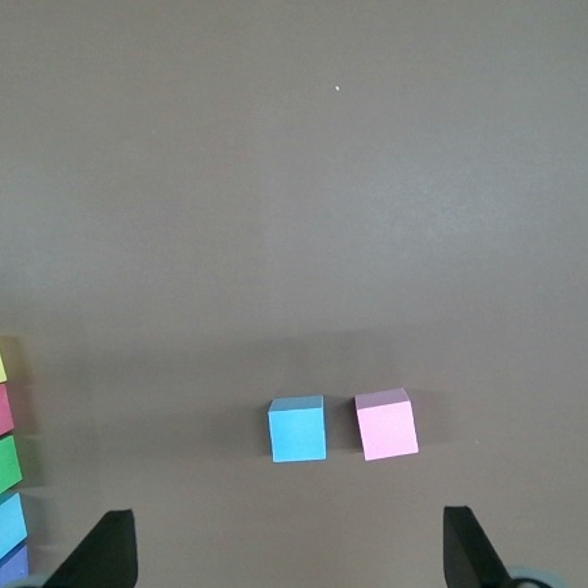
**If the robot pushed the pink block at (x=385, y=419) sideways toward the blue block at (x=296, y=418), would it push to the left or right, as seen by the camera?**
left

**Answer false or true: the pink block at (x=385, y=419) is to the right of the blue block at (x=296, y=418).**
true

